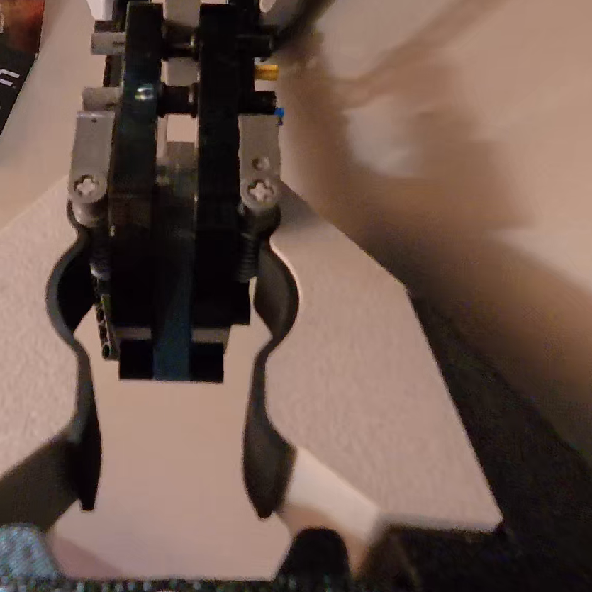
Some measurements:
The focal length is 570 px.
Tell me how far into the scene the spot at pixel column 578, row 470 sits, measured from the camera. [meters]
0.079 meters
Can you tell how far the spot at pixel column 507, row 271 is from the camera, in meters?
0.135 meters
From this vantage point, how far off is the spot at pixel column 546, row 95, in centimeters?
13.3 centimeters
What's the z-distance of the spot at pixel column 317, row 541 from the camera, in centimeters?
6.5 centimeters
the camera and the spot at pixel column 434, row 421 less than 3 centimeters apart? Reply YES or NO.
NO
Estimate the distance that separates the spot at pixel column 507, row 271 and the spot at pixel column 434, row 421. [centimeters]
6.4 centimeters
